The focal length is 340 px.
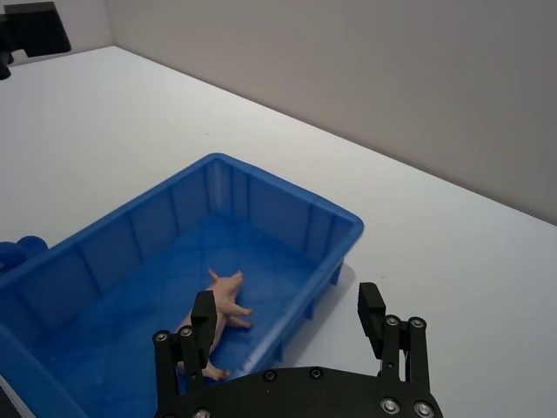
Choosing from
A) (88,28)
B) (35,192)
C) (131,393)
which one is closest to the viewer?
(131,393)

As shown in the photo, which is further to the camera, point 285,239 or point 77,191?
point 77,191

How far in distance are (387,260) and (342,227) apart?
3.52 inches

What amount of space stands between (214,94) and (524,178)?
1.638 ft

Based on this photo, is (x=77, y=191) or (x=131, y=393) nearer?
(x=131, y=393)

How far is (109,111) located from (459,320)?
574 millimetres

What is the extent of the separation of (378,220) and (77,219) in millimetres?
348

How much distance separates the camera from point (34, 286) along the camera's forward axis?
24.7 cm

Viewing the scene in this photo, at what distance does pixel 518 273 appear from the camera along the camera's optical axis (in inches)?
14.06

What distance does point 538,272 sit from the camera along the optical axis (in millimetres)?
361

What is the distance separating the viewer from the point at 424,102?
0.449m

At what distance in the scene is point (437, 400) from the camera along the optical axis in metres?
0.259

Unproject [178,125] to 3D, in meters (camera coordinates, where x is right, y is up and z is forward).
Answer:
(-0.153, 0.132, 0.540)

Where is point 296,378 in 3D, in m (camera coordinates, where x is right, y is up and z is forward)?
(0.007, -0.054, 0.109)

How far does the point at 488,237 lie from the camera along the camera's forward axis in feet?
1.296

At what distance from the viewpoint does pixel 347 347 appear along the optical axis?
0.937 feet

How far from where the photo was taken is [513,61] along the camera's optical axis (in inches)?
14.58

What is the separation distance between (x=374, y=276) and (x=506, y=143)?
0.243m

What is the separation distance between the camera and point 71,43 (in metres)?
0.721

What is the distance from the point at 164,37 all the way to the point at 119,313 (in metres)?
0.596

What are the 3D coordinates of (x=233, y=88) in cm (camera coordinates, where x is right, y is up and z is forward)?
(-7.9, 22.6, 64.0)

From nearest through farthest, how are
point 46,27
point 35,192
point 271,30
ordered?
point 46,27, point 35,192, point 271,30

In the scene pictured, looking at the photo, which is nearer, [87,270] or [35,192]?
[87,270]
